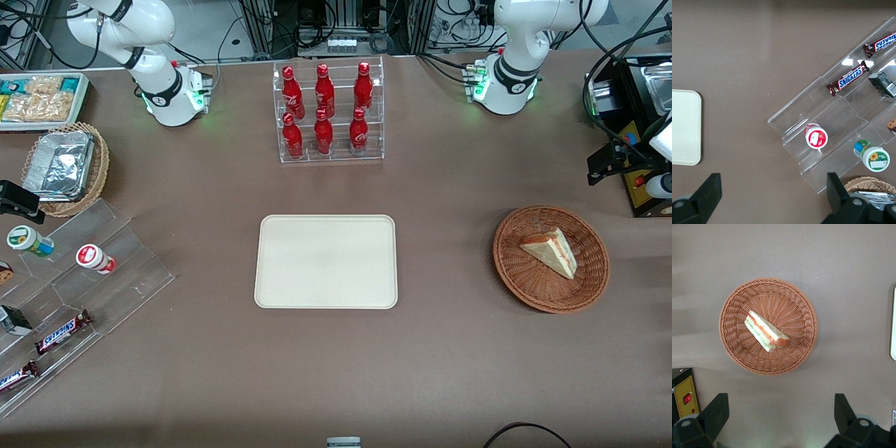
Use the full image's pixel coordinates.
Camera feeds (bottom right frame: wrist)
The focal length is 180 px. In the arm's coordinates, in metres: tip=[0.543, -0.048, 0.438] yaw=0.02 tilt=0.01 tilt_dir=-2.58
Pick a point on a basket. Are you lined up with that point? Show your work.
Basket: at (786, 310)
Where the gripper would land: (793, 332)
Error right in the picture ≈ -0.019 m
Error up in the picture ≈ 0.068 m
Picture right, in the arm's axes = (cos(yaw), sin(yaw)) = (cos(0.02), sin(0.02)) = (1.000, 0.020)
Picture up, in the arm's axes = (-sin(yaw), cos(yaw)) = (-0.020, 1.000)
Move = error right × picture right + error up × picture up = -0.019 × (1.000, 0.020) + 0.068 × (-0.020, 1.000) = (-0.020, 0.068) m
Goal = tip + move = (0.543, -0.048) + (-0.020, 0.068) = (0.523, 0.020) m
Distance to move = √((-0.020)² + 0.068²) = 0.071 m
Lined up (within 0.02 m)? 0.071 ≥ 0.02, so no
